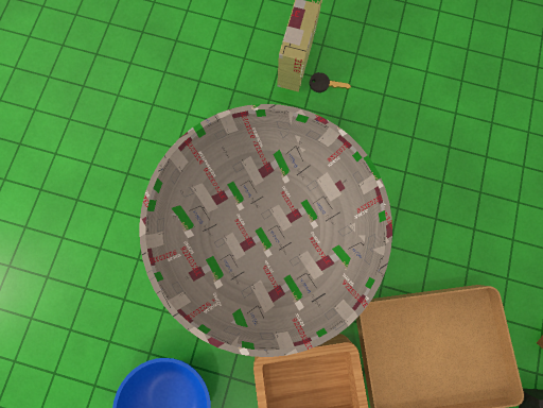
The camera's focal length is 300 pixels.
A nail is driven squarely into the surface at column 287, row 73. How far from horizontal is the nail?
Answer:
About 0°
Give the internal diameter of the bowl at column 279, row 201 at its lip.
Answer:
About 0.197 meters
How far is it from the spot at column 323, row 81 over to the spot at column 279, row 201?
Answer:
About 0.142 meters
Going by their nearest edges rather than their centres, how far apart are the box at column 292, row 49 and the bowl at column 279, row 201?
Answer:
About 0.050 meters
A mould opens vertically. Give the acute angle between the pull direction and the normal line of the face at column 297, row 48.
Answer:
About 0°
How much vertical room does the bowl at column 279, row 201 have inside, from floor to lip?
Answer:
About 0.057 meters
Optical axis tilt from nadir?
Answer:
About 9°
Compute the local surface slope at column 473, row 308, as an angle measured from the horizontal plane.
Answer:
About 0°
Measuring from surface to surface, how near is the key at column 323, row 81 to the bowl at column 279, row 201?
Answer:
About 0.072 meters
